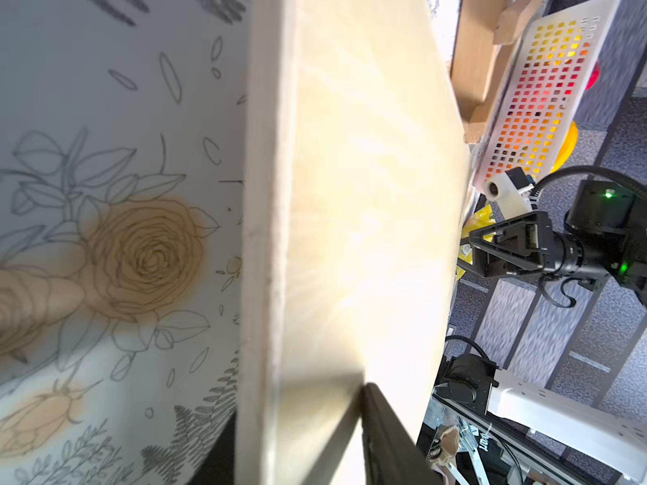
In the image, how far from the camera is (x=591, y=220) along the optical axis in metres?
0.371

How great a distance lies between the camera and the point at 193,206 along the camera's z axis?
103 millimetres

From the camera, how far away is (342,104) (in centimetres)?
6.0

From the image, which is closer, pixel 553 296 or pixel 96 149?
pixel 96 149

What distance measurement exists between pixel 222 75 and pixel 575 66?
0.588 metres

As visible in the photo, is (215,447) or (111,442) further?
(111,442)

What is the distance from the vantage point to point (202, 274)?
4.54 inches

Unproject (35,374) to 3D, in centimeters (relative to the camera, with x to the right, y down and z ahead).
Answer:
(-8.8, 3.7, 7.8)

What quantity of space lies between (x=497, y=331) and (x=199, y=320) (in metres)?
0.852

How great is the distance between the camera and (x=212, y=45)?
0.298ft

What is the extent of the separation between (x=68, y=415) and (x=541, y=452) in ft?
3.272

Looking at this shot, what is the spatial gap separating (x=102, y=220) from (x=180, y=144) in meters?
0.034

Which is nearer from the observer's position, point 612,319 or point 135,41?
point 135,41

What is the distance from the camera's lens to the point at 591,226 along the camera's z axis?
1.220 ft

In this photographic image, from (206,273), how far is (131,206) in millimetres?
41

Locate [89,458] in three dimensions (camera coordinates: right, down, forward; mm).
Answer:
(-90, 77, 100)

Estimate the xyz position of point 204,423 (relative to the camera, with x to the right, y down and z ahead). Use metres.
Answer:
(-0.065, 0.092, 0.145)

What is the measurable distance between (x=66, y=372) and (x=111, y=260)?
37mm

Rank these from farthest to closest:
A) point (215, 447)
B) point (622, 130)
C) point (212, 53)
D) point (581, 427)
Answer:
point (622, 130)
point (581, 427)
point (212, 53)
point (215, 447)

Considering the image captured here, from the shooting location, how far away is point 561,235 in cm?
37.6

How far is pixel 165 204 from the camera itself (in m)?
0.094

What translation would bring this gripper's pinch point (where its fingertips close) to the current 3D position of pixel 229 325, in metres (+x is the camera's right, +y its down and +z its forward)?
(-0.043, -0.010, 0.042)

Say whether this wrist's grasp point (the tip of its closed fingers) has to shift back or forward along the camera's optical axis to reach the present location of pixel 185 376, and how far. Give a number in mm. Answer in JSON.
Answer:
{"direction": "forward", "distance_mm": 29}

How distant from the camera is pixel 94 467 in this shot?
0.335 feet

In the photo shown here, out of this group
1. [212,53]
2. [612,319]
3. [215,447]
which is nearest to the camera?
[215,447]

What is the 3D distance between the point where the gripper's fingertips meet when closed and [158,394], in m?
0.071

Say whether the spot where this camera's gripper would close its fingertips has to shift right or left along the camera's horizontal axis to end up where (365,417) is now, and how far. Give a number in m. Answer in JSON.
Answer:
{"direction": "right", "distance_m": 0.017}
